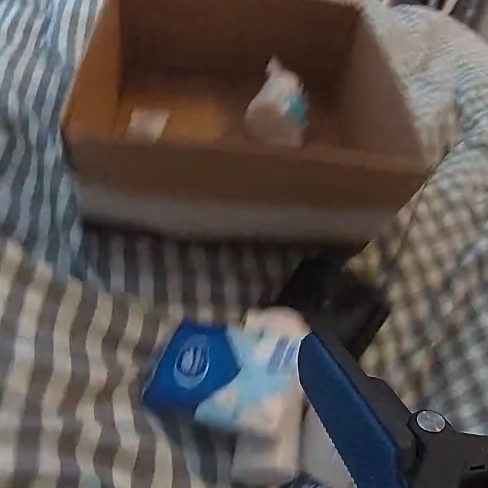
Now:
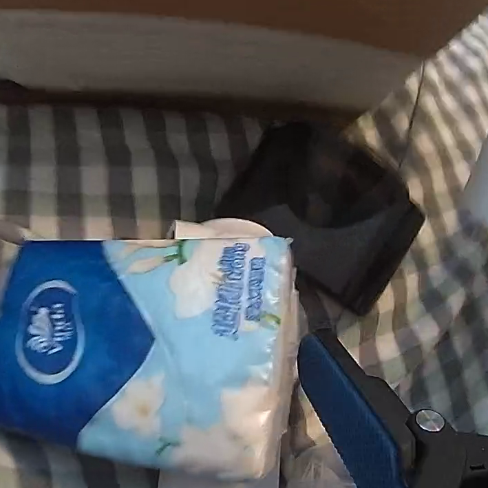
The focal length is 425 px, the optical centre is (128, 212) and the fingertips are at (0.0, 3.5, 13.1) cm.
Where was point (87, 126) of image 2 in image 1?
[198, 256]
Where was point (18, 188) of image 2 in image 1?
[160, 289]
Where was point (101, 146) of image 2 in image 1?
[206, 269]
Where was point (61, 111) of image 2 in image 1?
[182, 246]
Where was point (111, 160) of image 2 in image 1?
[212, 277]
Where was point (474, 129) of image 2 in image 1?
[448, 244]
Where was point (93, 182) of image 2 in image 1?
[203, 289]
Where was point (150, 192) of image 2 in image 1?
[234, 294]
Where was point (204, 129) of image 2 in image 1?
[264, 259]
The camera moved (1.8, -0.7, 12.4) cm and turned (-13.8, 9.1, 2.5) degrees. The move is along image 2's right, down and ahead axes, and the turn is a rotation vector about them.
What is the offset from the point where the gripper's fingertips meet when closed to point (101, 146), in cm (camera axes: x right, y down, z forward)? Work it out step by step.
In image 1: (206, 269)
Lens distortion: too large to triangulate
Depth ≈ 16.4 cm
Right of the camera = (x − centre x) × depth / focal length = (101 − 128) × 16.4 / 425 = -1.0 cm
Down from the camera = (y − centre y) × depth / focal length = (146 − 212) × 16.4 / 425 = -2.5 cm
From the fingertips = (right, down, depth) − fingertips = (-1.0, -2.5, 16.4) − (0.0, 3.5, 13.1) = (-1.0, -6.0, 3.3) cm
Between the fingers? no
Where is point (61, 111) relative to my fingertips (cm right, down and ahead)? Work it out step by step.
In image 1: (182, 246)
Lens distortion: too large to triangulate
Depth ≈ 16.9 cm
Right of the camera ≈ -2.8 cm
Down from the camera ≈ -4.1 cm
From the fingertips = (right, down, depth) − fingertips = (-2.8, -4.1, 16.9) − (0.0, 3.5, 13.1) = (-2.8, -7.6, 3.8) cm
Between the fingers? no
